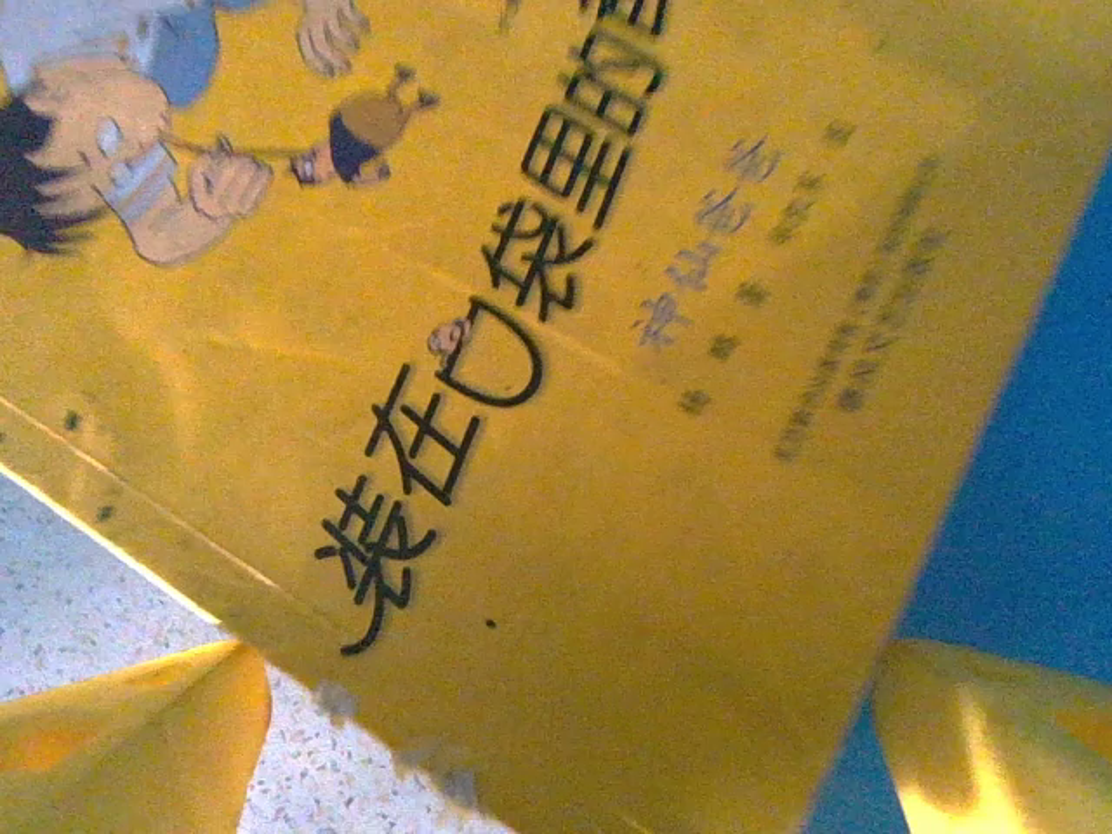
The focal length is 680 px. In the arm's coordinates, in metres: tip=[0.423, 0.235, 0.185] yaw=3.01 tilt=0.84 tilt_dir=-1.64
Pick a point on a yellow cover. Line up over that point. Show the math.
Yellow cover: pixel (723, 308)
Where the gripper would land: (568, 676)
Gap right in the image ≈ 0.021 m
Gap up in the image ≈ 0.044 m
Image right, in the arm's axes = (cos(yaw), sin(yaw)) = (cos(3.01), sin(3.01)) = (-0.991, 0.131)
Image up, in the arm's axes = (-sin(yaw), cos(yaw)) = (-0.131, -0.991)
Move = gap right × image right + gap up × image up = 0.021 × (-0.991, 0.131) + 0.044 × (-0.131, -0.991) = (-0.027, -0.041) m
Goal = tip + move = (0.423, 0.235) + (-0.027, -0.041) = (0.396, 0.194) m
Distance to move = √((-0.027)² + (-0.041)²) = 0.049 m
Lined up before the move (within 0.02 m)? 0.049 ≥ 0.02, so no
